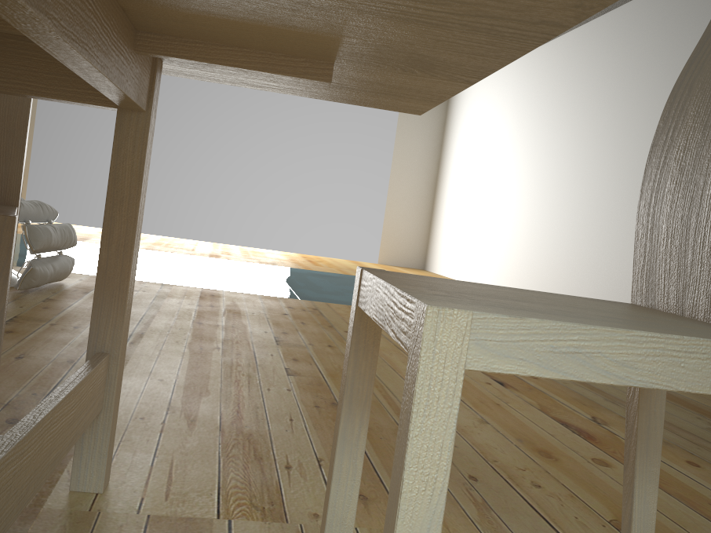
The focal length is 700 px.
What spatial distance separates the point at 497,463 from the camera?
5.28 feet

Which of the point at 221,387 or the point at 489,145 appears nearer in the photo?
the point at 221,387

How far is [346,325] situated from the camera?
11.2 ft

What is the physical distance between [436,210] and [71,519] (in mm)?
8496

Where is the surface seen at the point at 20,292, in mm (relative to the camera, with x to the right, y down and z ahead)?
(-1465, 113, 3006)

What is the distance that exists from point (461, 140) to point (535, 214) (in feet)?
8.28

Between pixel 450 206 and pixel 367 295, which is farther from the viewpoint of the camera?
pixel 450 206

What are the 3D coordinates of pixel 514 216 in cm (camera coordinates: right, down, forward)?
(156, -50, 687)

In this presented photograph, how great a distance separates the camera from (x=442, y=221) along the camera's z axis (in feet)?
29.7

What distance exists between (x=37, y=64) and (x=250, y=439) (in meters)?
0.87

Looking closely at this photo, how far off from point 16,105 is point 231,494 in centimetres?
85

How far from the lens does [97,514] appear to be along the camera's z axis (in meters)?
1.07

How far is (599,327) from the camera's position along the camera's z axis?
2.00 feet

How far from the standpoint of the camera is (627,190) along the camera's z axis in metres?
5.02

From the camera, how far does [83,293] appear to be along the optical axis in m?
3.21

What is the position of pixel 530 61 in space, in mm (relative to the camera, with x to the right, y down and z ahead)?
(1743, -2046, 6931)

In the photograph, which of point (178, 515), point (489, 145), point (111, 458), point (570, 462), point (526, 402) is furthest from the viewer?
point (489, 145)

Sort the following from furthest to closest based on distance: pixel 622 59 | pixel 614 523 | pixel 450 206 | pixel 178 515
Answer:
1. pixel 450 206
2. pixel 622 59
3. pixel 614 523
4. pixel 178 515

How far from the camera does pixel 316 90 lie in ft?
4.00

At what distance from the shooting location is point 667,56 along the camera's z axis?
4732 mm

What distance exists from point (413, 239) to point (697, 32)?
5.35m

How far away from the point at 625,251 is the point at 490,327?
186 inches

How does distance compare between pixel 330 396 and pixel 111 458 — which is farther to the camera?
pixel 330 396
